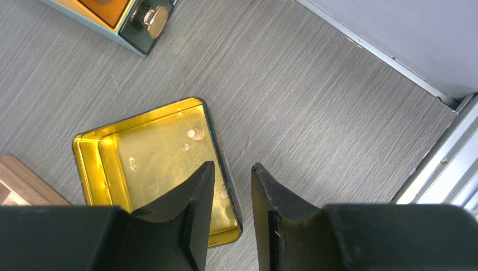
Query: Right or left: which way to slide the gripper toward the golden tray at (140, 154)?
Result: In the photo, the golden tray is found to the left of the gripper.
Query: Please estimate how far the golden tray lies ahead of the gripper tips along its pointing axis. Report lengths in m.
Result: Moving straight along its axis, the tool tip reaches the level of the golden tray after 0.115m.
